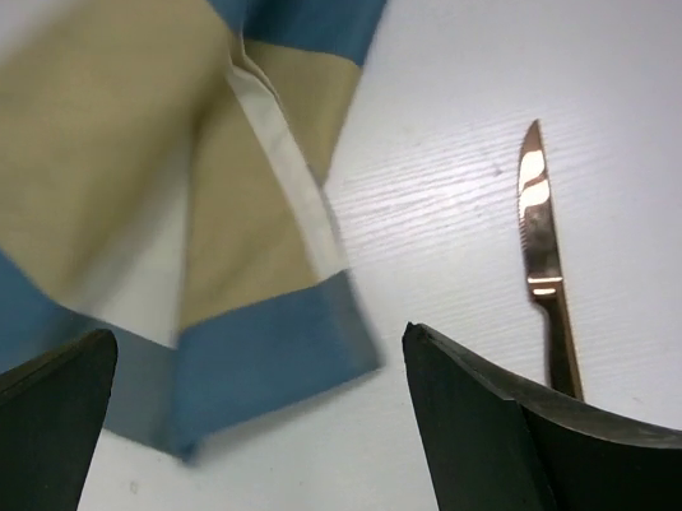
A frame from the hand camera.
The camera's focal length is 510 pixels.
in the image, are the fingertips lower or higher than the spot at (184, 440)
In the image, the fingertips appear higher than the spot at (184, 440).
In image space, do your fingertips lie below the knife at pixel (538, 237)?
Yes.
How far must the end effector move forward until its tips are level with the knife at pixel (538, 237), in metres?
Around 0.14 metres forward.
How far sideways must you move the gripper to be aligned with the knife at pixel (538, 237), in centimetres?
For the knife at pixel (538, 237): 17 centimetres to the right.
